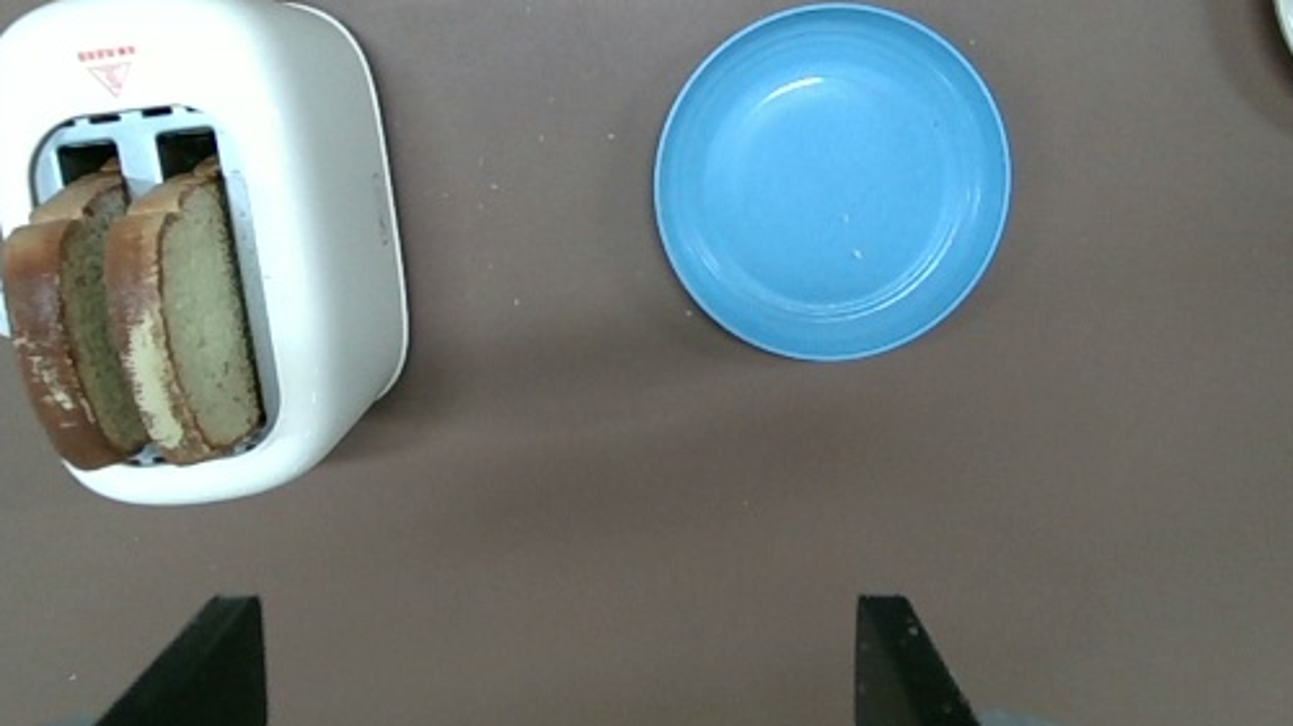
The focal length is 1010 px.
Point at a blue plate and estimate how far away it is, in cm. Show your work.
Location: (833, 151)
Edge pixels: (705, 309), (959, 55)
Size in the image = √((959 - 705)² + (309 - 55)²) = 359 px
Actual size ≈ 19.8 cm
Distance = focal length × actual size / size in the image = 1010 × 19.8 / 359 = 55.7 cm
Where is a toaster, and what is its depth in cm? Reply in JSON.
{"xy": [156, 78], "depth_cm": 40.4}
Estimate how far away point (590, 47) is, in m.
0.564
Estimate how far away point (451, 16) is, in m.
0.560
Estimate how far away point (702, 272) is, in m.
0.567
